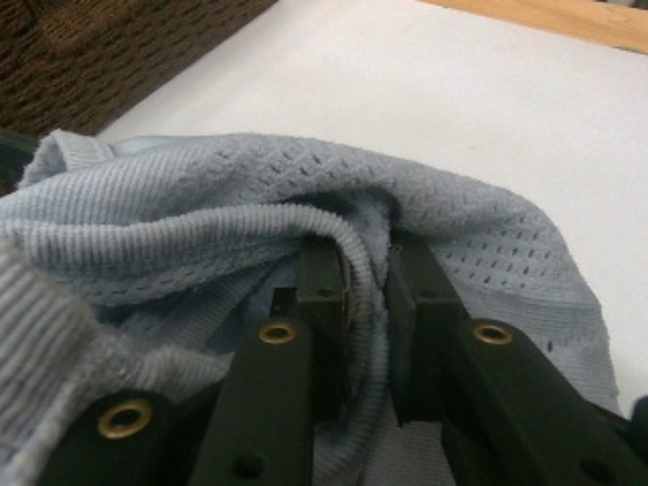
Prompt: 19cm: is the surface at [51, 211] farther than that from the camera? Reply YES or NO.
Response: NO.

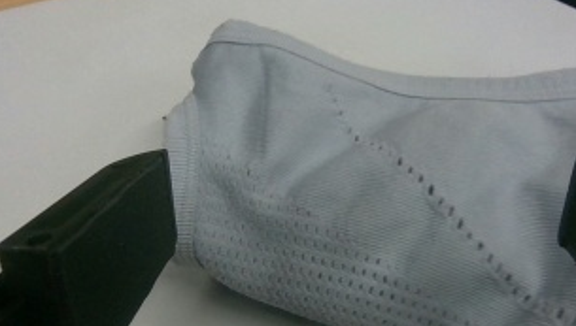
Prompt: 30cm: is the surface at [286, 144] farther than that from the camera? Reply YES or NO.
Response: NO.

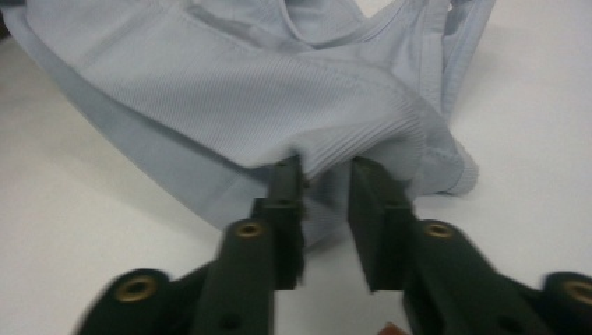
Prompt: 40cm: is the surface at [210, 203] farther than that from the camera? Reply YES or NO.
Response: NO.

